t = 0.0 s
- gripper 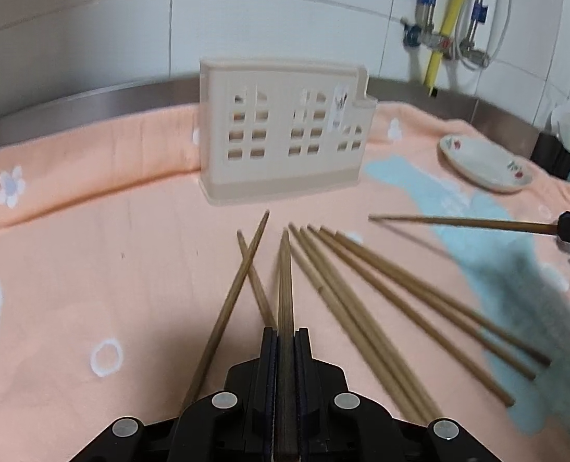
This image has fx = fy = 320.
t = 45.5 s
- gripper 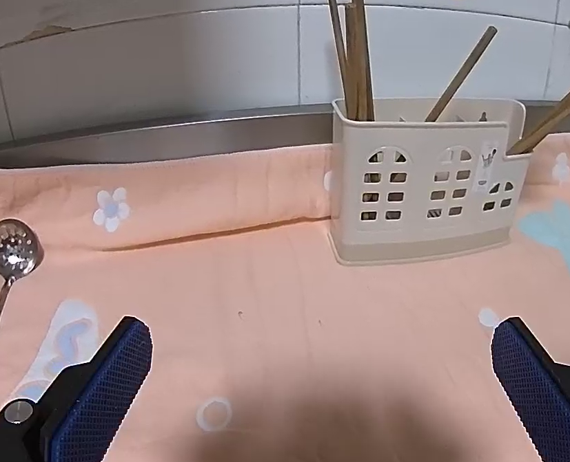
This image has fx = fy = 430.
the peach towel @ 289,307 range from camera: 35.4 cm
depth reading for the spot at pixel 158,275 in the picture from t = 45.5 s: 39.1 cm
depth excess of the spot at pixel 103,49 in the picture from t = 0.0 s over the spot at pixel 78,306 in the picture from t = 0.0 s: 7.4 cm
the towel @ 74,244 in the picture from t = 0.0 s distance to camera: 25.3 cm
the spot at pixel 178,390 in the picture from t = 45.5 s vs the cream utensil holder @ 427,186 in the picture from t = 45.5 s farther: The cream utensil holder @ 427,186 in the picture from t = 45.5 s
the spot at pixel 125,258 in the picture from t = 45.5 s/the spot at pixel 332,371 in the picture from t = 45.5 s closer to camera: The spot at pixel 332,371 in the picture from t = 45.5 s
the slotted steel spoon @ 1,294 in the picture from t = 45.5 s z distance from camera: 36.2 cm
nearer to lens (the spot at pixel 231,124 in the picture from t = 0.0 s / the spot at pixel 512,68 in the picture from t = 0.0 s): The spot at pixel 231,124 in the picture from t = 0.0 s
